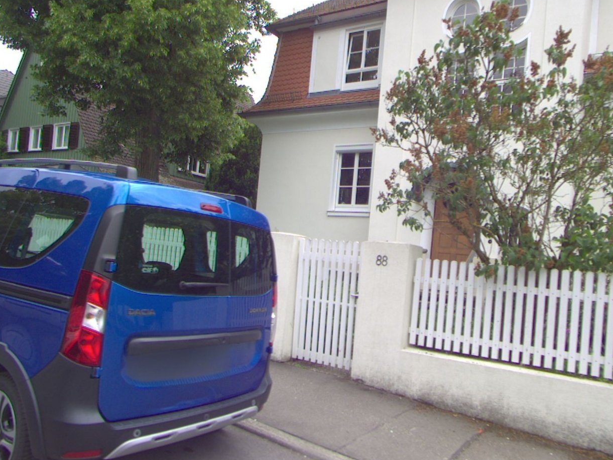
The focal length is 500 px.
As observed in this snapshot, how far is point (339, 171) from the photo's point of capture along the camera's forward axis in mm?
13560

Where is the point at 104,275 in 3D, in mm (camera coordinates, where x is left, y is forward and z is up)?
(1006, 2580, -225)

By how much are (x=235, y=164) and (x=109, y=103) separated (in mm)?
9259

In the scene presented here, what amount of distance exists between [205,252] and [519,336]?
313 cm

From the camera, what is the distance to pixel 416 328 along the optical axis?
5406 mm

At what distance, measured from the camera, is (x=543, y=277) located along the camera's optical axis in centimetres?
465

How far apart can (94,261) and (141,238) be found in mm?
259

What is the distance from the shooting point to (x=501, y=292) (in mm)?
4912

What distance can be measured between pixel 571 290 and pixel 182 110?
10.0 meters

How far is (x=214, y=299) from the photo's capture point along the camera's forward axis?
3162 millimetres

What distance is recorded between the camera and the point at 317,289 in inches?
247

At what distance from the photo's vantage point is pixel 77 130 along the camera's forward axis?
20.8 metres

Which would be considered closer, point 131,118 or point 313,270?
point 313,270

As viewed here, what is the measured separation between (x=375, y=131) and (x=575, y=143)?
2.07 m

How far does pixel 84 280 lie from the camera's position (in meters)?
2.61

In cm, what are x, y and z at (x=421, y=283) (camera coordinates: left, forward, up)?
(-129, 543, -58)

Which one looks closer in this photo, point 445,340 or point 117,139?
point 445,340

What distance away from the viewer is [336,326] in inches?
238

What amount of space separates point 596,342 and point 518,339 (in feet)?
3.20

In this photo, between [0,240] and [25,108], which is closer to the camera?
[0,240]

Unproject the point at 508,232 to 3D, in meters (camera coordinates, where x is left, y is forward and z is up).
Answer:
(-2.10, 4.97, -0.02)

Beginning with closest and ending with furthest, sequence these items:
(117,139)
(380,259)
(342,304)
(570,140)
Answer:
(570,140)
(380,259)
(342,304)
(117,139)

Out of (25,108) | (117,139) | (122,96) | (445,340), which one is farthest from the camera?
(25,108)
